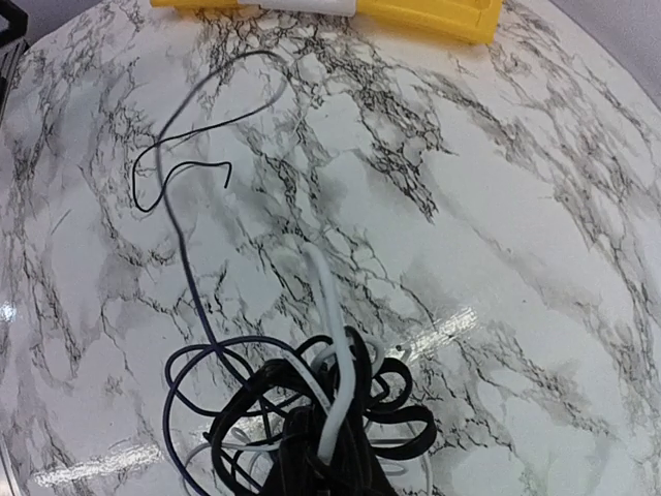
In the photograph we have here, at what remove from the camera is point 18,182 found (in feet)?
0.894

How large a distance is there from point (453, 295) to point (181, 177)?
0.672 feet

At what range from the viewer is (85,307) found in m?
0.218

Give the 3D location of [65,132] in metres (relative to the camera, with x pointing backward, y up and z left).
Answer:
(-0.286, 0.115, 0.262)

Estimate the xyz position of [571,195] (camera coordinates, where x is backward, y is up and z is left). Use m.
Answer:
(-0.216, 0.036, -0.184)

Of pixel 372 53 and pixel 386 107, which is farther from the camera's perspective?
pixel 372 53

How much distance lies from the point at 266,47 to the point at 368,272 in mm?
229

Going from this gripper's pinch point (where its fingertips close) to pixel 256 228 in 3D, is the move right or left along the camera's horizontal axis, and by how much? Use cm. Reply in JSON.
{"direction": "left", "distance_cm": 4.3}

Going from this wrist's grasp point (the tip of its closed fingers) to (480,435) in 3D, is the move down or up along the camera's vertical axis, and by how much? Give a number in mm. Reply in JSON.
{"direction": "down", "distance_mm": 57}

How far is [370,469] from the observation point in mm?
64

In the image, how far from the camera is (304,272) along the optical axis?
0.214 m

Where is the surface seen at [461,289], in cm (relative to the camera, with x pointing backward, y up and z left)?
(-20.2, -2.7, -8.3)

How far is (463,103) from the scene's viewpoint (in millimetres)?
251

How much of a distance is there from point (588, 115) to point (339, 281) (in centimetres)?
26.6

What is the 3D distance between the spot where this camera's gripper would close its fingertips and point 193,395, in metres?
0.132

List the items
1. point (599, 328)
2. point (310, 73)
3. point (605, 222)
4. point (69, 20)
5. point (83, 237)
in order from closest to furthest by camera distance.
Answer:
point (599, 328) < point (605, 222) < point (83, 237) < point (310, 73) < point (69, 20)

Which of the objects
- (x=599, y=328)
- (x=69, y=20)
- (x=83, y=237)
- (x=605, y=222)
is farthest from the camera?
(x=69, y=20)

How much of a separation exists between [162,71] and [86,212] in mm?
156

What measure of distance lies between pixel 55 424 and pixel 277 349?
18.5cm

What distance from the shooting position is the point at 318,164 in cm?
24.0

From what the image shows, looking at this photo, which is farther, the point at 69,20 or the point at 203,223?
the point at 69,20

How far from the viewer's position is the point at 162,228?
23.3 centimetres

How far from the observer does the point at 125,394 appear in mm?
194

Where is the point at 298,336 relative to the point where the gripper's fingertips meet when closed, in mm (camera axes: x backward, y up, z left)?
(-107, 0, 14)

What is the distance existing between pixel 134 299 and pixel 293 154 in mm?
149

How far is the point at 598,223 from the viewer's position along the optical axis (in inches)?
8.15

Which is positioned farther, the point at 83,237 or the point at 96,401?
the point at 83,237
